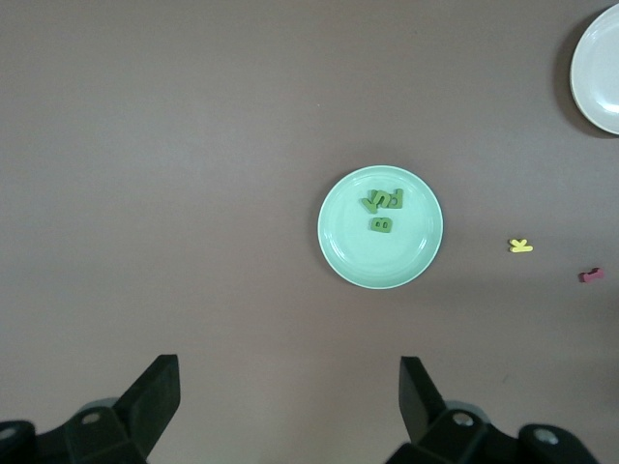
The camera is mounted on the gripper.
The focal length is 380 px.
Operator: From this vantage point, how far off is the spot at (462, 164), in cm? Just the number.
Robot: 61.0
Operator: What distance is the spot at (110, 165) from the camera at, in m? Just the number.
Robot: 0.627
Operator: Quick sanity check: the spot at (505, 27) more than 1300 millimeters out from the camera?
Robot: nope
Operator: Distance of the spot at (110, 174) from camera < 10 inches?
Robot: nope
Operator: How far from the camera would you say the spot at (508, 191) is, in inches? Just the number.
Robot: 24.1
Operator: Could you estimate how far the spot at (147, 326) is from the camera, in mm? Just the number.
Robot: 664
